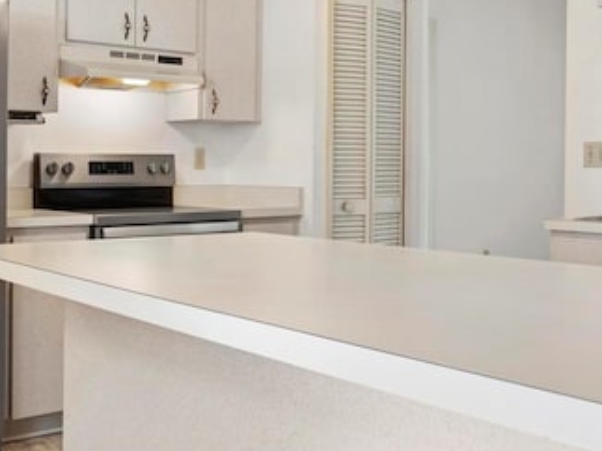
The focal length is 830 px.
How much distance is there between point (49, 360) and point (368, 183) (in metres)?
1.92

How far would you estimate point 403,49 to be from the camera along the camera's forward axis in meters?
4.57

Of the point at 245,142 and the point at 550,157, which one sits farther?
the point at 550,157

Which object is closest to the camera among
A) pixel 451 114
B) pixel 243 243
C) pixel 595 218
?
pixel 243 243

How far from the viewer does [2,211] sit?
2.99m

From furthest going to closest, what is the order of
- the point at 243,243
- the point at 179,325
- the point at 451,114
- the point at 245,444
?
the point at 451,114 > the point at 243,243 > the point at 245,444 > the point at 179,325

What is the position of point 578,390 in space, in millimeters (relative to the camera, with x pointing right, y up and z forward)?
(211, -126, 682)

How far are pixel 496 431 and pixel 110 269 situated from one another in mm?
645

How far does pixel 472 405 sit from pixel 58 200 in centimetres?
329

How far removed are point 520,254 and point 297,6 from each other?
361 cm

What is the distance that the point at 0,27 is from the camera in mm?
2949

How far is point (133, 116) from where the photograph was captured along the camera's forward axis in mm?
4160

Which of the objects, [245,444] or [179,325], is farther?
[245,444]

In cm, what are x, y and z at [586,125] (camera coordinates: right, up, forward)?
(122, 44, 376)

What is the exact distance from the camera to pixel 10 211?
353 cm

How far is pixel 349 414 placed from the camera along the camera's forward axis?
1.22m

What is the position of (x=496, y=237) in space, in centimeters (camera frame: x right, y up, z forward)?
(150, -9, 670)

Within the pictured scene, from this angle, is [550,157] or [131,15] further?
[550,157]

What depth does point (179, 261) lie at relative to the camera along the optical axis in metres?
1.48

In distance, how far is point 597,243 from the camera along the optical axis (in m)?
3.13

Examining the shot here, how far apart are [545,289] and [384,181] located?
3.28 metres

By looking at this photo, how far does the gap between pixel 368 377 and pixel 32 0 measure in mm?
3115

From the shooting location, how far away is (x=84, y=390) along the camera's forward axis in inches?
72.1
